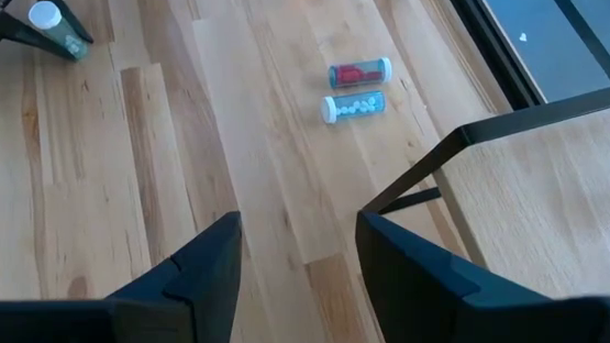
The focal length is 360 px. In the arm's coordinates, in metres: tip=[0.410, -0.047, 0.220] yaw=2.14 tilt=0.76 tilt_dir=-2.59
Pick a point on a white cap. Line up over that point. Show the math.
White cap: at (45, 13)
Spot straight below the gripper: (278, 283)
Offset right in the picture ~ -0.220 m
Offset up in the picture ~ 0.232 m
Picture right, in the arm's axes = (cos(yaw), sin(yaw)) = (cos(2.14), sin(2.14)) = (-0.539, 0.842)
Picture up, in the arm's axes = (-sin(yaw), cos(yaw)) = (-0.842, -0.539)
Move = offset right * picture right + offset up * picture up = -0.220 * (-0.539, 0.842) + 0.232 * (-0.842, -0.539) = (-0.077, -0.310) m
Goal = tip + move = (0.410, -0.047) + (-0.077, -0.310) = (0.333, -0.357) m
Distance to move = sqrt((-0.077)**2 + (-0.310)**2) = 0.319 m
Lined up before moving (within 0.02 m)? 0.319 >= 0.02, so no
